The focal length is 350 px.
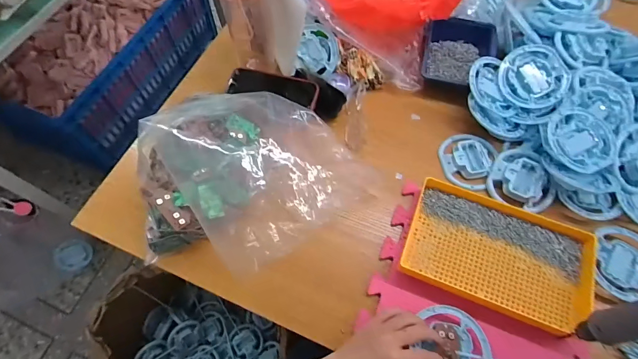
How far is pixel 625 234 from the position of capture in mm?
530

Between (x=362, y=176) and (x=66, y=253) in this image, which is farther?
(x=66, y=253)

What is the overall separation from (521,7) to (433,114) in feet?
0.992

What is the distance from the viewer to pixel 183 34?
1.437 m

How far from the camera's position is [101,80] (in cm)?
113.6

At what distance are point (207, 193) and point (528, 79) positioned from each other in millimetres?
557

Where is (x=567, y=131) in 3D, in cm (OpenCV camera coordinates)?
(38.6, -7.5, 54.8)

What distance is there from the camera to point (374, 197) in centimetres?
56.8

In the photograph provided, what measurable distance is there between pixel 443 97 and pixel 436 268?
44.7 centimetres

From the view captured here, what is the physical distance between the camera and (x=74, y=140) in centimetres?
110.4

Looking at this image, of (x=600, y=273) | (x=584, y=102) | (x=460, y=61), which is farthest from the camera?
(x=460, y=61)

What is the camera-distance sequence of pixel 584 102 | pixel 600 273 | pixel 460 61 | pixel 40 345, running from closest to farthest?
pixel 600 273
pixel 584 102
pixel 460 61
pixel 40 345

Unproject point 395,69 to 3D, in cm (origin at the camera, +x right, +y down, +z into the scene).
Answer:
(13.9, -20.0, 64.4)

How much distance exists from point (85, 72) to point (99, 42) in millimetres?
121

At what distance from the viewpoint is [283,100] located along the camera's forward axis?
21.73 inches

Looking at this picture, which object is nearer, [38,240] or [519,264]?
[519,264]

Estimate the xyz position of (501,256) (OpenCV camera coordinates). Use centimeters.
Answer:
(26.3, 11.2, 50.8)

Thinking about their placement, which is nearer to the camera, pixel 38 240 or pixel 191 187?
pixel 191 187

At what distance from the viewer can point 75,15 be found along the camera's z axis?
4.102 ft

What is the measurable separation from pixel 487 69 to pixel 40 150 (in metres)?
1.535

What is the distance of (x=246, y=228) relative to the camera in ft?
1.699

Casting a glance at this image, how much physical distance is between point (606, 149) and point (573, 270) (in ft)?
0.664

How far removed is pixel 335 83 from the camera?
0.650m
